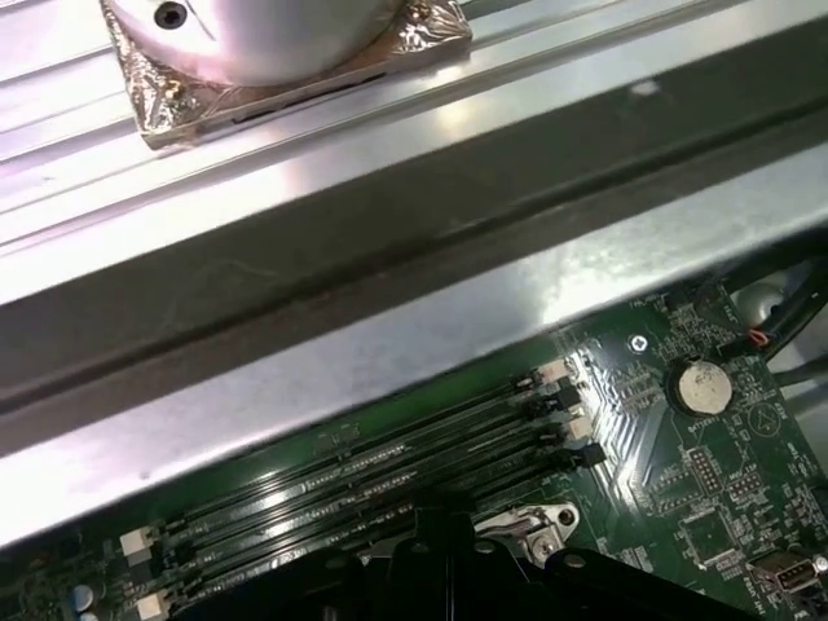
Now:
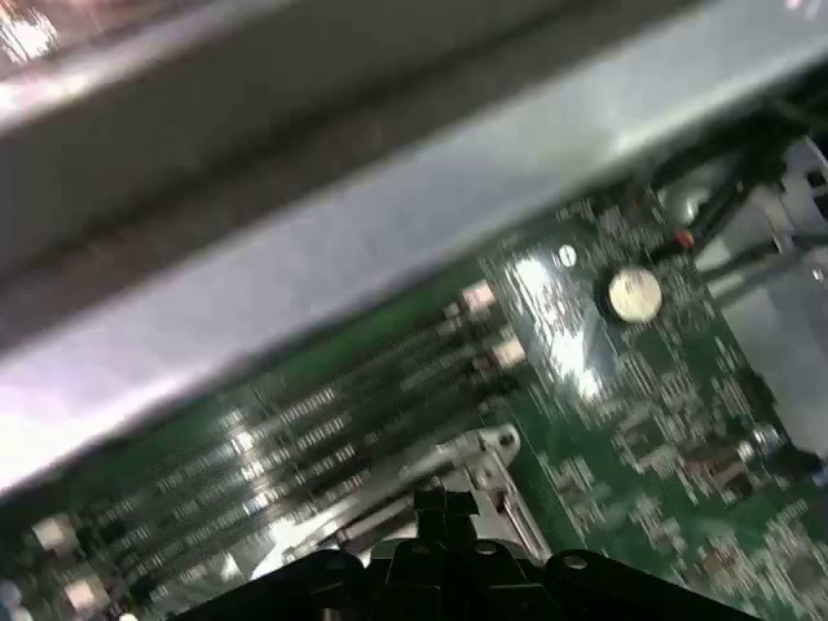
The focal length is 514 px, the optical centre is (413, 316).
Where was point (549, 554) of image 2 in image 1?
hidden
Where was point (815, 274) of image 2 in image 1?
out of view
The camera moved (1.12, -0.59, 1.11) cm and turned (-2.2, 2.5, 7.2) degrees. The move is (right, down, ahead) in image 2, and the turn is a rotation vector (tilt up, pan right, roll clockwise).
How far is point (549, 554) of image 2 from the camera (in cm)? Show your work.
In image 1: hidden, so can't triangulate
Estimated depth: about 16.9 cm
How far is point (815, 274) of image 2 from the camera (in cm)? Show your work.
In image 1: out of view, so can't triangulate
Estimated depth: about 21.0 cm
